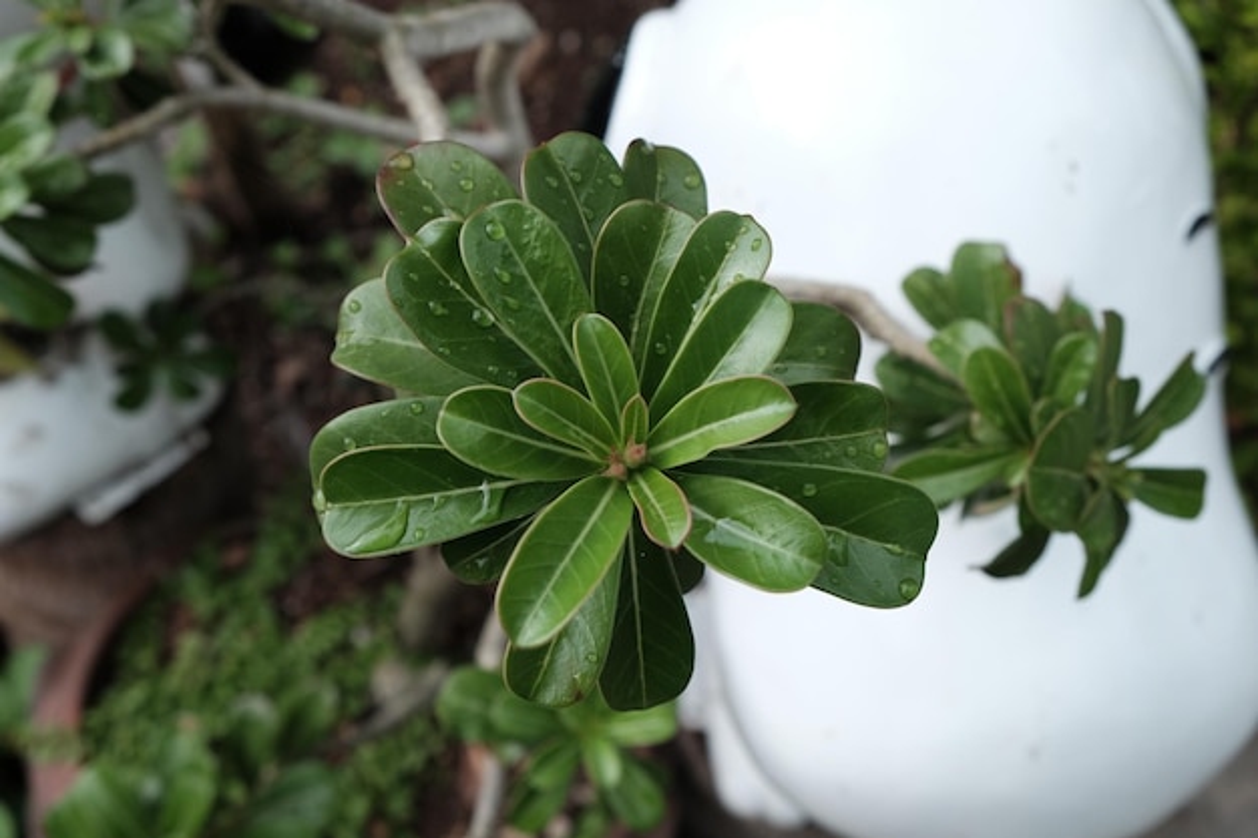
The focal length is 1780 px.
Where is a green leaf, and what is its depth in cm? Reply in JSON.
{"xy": [414, 499], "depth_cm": 49.8}
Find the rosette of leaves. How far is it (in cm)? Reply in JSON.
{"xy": [605, 416], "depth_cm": 50.8}
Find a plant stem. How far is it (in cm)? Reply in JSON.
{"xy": [863, 316], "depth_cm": 67.6}
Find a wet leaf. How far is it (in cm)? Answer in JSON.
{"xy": [527, 282], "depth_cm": 50.5}
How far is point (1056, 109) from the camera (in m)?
0.770
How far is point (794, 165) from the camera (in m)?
0.788
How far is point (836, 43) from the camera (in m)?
0.781
